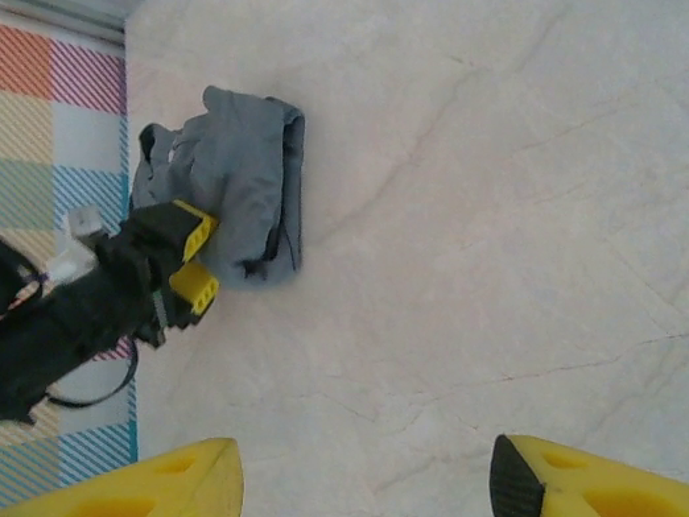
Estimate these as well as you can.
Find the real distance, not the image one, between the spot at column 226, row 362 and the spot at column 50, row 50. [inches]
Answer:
20.1
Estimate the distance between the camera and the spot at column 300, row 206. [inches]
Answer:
16.6
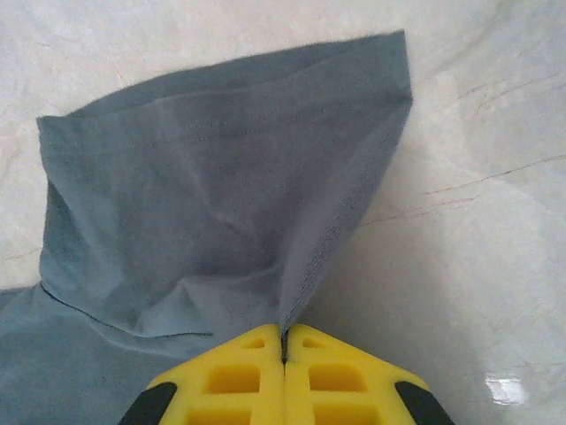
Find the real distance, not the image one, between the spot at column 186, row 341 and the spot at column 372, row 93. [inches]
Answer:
6.2
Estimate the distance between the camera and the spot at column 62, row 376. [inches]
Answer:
8.7
